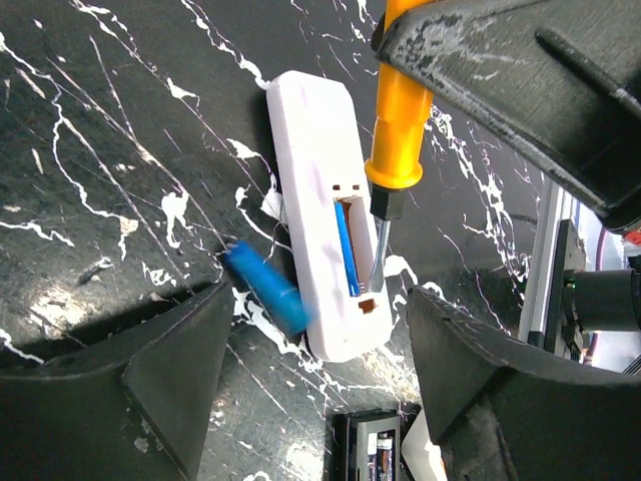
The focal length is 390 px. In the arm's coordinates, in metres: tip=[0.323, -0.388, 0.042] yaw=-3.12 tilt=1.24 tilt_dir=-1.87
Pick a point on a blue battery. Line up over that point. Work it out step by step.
Blue battery: pixel (274, 291)
Spot straight below the gripper: (282, 299)
Gap right in the image ≈ -0.004 m
Gap up in the image ≈ 0.002 m
Image right, in the arm's axes = (cos(yaw), sin(yaw)) = (cos(-3.12), sin(-3.12)) = (-1.000, -0.022)
Image up, in the arm's axes = (-sin(yaw), cos(yaw)) = (0.022, -1.000)
Move = gap right × image right + gap up × image up = -0.004 × (-1.000, -0.022) + 0.002 × (0.022, -1.000) = (0.004, -0.002) m
New position = tip + move = (0.323, -0.388) + (0.004, -0.002) = (0.327, -0.390) m
Distance to move = √(0.004² + (-0.002)²) = 0.004 m
Lined up before moving (within 0.02 m)? 0.004 < 0.02, so yes
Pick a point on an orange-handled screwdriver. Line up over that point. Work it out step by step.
Orange-handled screwdriver: pixel (404, 102)
Spot straight below the gripper: (282, 299)
Gap right in the image ≈ -0.018 m (measured in the arm's xy plane; from this camera angle, the point appears right of the landing spot)
Gap up in the image ≈ 0.047 m
Image right, in the arm's axes = (cos(yaw), sin(yaw)) = (cos(-3.12), sin(-3.12)) = (-1.000, -0.022)
Image up, in the arm's axes = (-sin(yaw), cos(yaw)) = (0.022, -1.000)
Move = gap right × image right + gap up × image up = -0.018 × (-1.000, -0.022) + 0.047 × (0.022, -1.000) = (0.019, -0.047) m
New position = tip + move = (0.323, -0.388) + (0.019, -0.047) = (0.342, -0.435) m
Distance to move = √(0.019² + (-0.047)²) = 0.051 m
Lined up before moving (within 0.02 m)? 0.051 ≥ 0.02, so no
